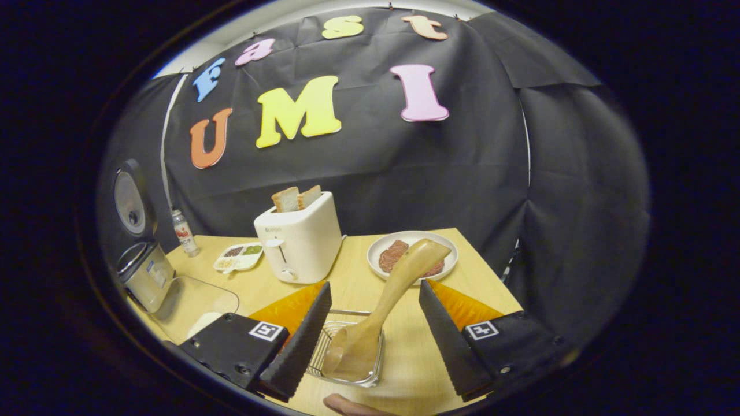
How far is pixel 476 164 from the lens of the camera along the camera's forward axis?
0.56 metres

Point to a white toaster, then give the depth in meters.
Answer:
(298,240), 0.311 meters

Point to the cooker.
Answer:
(144, 277)

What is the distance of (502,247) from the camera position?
2.184 ft

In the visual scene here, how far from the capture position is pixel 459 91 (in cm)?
48.0

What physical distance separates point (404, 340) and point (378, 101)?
716 millimetres

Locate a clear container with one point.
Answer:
(202,306)

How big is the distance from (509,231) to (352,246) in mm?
665

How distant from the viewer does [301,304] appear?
104mm

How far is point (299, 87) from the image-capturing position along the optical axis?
525 mm

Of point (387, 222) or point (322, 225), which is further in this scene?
point (387, 222)

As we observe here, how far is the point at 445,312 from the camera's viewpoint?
0.296 ft

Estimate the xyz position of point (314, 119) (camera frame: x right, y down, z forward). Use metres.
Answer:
(-0.206, -0.379, 0.566)

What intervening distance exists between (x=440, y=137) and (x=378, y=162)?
0.772ft

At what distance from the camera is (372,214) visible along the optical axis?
25.71 inches

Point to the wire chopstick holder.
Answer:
[317,359]

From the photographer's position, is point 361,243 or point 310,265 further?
point 361,243

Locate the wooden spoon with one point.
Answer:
(399, 283)

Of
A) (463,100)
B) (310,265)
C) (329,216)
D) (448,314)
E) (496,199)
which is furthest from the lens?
(496,199)

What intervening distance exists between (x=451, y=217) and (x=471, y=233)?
12.3cm

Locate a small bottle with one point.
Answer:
(185, 231)

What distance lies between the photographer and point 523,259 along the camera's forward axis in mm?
602

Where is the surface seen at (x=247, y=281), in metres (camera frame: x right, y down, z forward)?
(-0.293, 0.186, 0.335)
